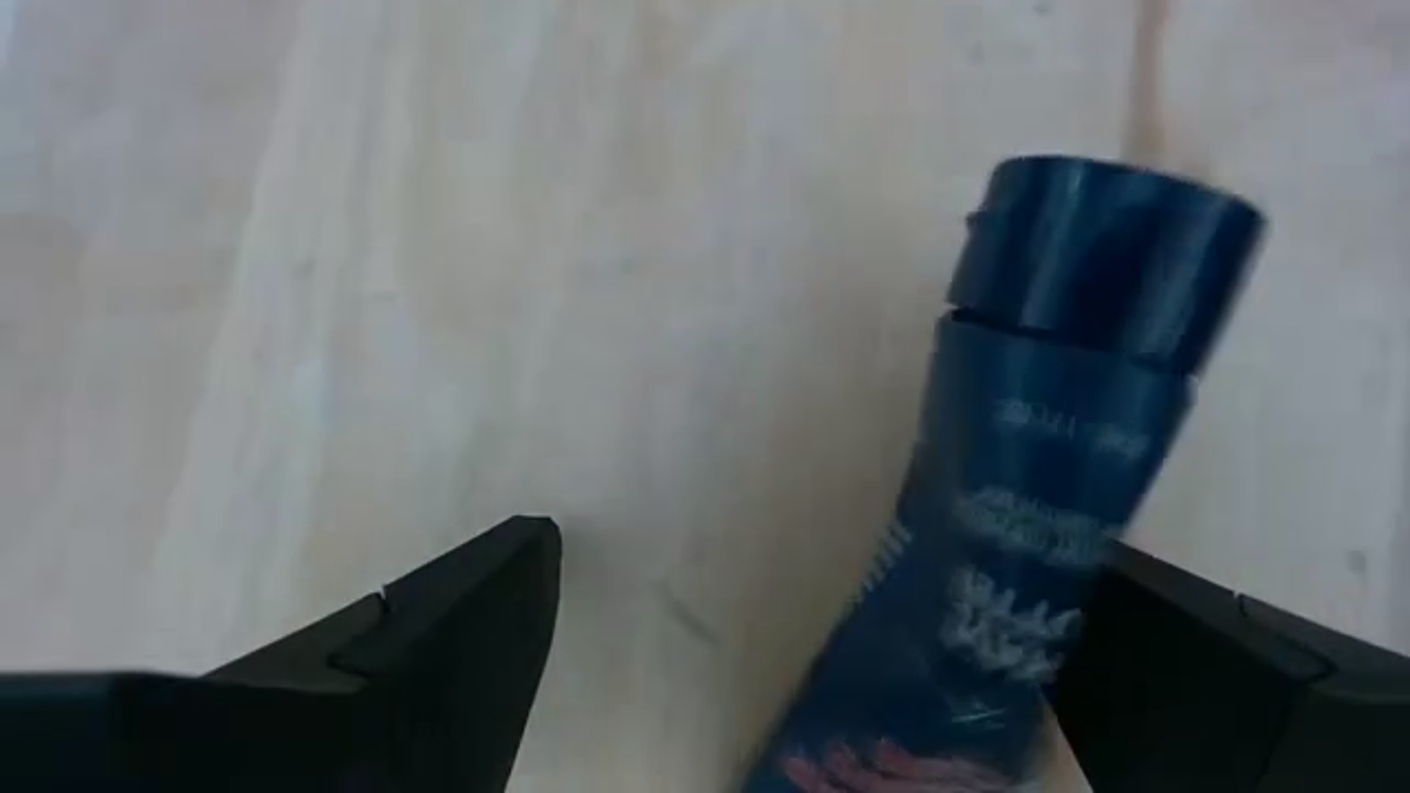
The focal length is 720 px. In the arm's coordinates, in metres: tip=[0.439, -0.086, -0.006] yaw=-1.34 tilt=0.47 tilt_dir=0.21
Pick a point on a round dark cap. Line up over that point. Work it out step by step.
Round dark cap: at (1113, 252)
Going straight down, the gripper lands at: (775, 527)
Gap right in the picture ≈ 0.028 m
Gap up in the picture ≈ 0.028 m
Picture right, in the arm's axes = (cos(yaw), sin(yaw)) = (cos(-1.34), sin(-1.34)) = (0.229, -0.973)
Picture up, in the arm's axes = (-sin(yaw), cos(yaw)) = (0.973, 0.229)
Move = gap right × picture right + gap up × picture up = 0.028 × (0.229, -0.973) + 0.028 × (0.973, 0.229) = (0.034, -0.021) m
Target = tip + move = (0.439, -0.086) + (0.034, -0.021) = (0.473, -0.107) m
Length of the move = √(0.034² + (-0.021)²) = 0.040 m
Lined up before moving (within 0.02 m)? 0.040 ≥ 0.02, so no
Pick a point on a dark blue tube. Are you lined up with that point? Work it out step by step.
Dark blue tube: at (1036, 461)
Going straight down, the gripper lands at: (775, 527)
Gap right in the picture ≈ 0.021 m
Gap up in the picture ≈ 0.008 m
Picture right, in the arm's axes = (cos(yaw), sin(yaw)) = (cos(-1.34), sin(-1.34)) = (0.229, -0.973)
Picture up, in the arm's axes = (-sin(yaw), cos(yaw)) = (0.973, 0.229)
Move = gap right × picture right + gap up × picture up = 0.021 × (0.229, -0.973) + 0.008 × (0.973, 0.229) = (0.013, -0.019) m
Target = tip + move = (0.439, -0.086) + (0.013, -0.019) = (0.452, -0.105) m
Length of the move = √(0.013² + (-0.019)²) = 0.023 m
Lined up (within 0.02 m)? 0.023 ≥ 0.02, so no
